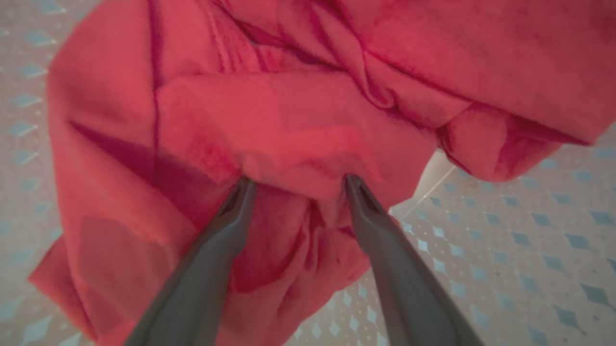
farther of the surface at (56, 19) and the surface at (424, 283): The surface at (56, 19).
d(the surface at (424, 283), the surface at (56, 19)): 263 mm.
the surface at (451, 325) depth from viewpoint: 50 mm.
